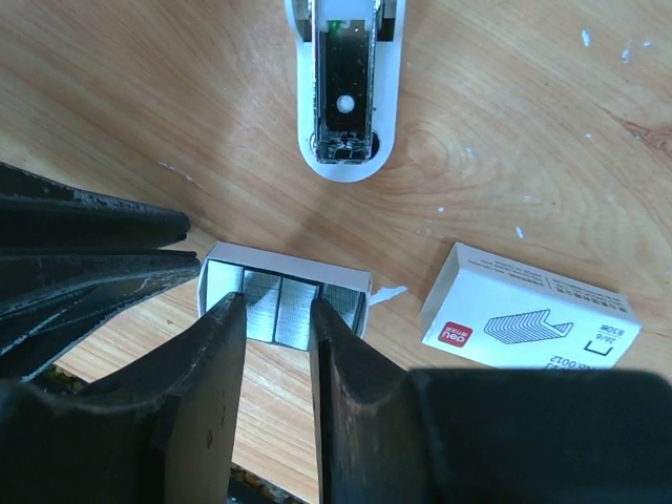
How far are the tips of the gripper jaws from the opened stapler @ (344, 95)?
69 millimeters
